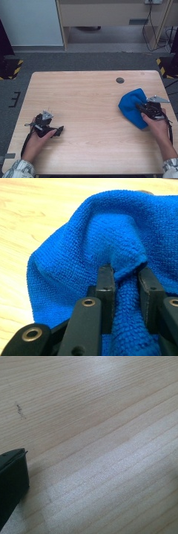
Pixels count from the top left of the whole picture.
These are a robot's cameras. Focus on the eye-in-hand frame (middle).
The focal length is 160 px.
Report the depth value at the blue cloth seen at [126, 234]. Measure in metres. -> It's 0.096 metres away.
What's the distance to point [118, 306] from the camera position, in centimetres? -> I'd say 8.3 centimetres.
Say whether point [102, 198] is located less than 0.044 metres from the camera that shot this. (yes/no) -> no
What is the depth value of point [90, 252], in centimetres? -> Looks like 11.0 centimetres.
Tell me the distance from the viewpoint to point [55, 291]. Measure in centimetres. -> Approximately 12.1 centimetres.
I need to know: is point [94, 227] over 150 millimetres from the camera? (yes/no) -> no
